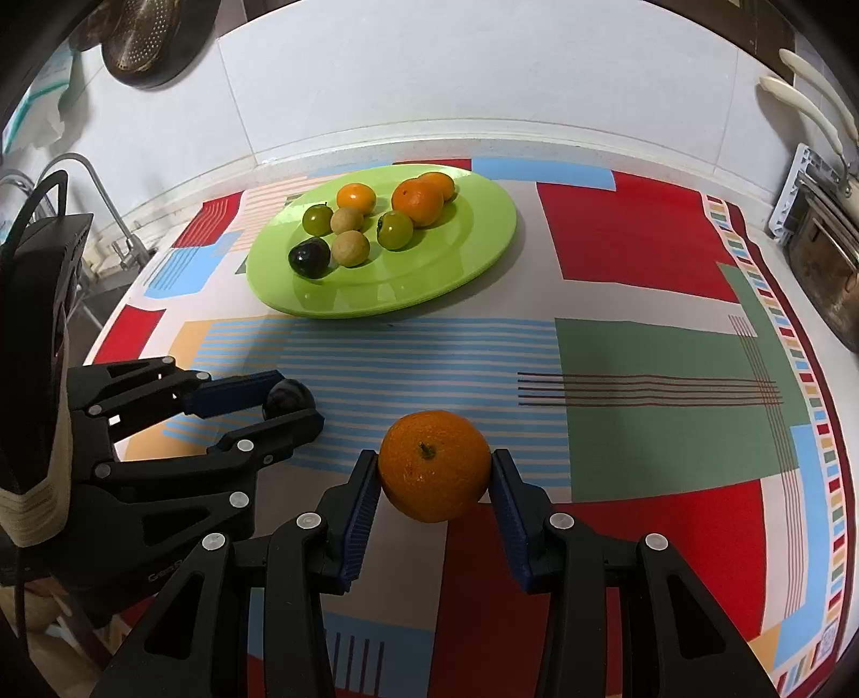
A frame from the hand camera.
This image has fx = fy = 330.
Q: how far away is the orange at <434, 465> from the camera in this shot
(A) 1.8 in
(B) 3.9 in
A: (B)
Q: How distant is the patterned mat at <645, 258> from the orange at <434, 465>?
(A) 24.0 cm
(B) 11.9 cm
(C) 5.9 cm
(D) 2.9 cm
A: (A)
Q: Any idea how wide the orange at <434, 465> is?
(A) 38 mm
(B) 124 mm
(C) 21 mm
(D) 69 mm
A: (A)
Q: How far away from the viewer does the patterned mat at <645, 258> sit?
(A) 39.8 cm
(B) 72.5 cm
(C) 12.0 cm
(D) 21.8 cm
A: (D)
